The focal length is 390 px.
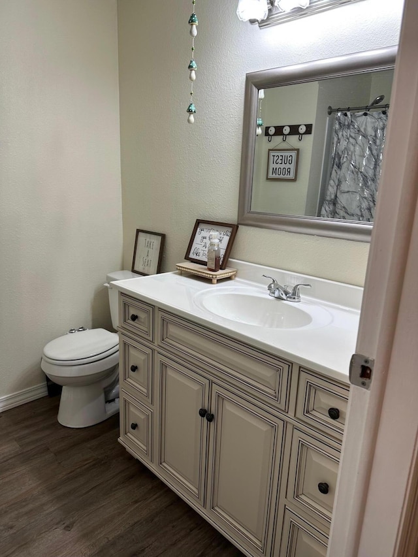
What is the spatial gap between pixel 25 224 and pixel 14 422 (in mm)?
1083

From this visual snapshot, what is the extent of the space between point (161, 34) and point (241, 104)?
0.70m

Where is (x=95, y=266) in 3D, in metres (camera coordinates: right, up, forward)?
(-0.72, 0.07, 2.49)

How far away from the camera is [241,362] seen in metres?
1.25

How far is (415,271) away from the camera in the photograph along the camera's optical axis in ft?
2.13

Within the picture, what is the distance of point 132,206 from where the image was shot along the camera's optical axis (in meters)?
2.46

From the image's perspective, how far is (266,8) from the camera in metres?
1.55

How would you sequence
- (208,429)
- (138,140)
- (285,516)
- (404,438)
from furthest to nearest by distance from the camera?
(138,140)
(208,429)
(285,516)
(404,438)

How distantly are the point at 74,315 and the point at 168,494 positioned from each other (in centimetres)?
123

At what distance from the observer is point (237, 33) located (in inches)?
67.9

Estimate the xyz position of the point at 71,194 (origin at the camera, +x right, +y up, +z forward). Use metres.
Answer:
(-0.80, 0.49, 2.29)

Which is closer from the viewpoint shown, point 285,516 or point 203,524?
point 285,516

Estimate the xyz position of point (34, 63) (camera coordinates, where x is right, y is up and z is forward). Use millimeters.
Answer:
(-891, 1099, 2008)

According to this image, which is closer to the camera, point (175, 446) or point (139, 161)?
point (175, 446)

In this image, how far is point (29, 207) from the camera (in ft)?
7.01

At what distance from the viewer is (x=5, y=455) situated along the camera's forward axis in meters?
1.89

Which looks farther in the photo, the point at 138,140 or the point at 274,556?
the point at 138,140

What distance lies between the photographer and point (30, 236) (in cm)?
217

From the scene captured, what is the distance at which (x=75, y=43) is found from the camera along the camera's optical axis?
7.01 ft

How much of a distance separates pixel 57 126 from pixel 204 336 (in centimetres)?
153

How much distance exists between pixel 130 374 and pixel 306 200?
1064 millimetres

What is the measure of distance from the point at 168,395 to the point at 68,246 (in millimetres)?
1222

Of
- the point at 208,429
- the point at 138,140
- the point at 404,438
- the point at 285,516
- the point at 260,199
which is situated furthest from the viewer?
the point at 138,140
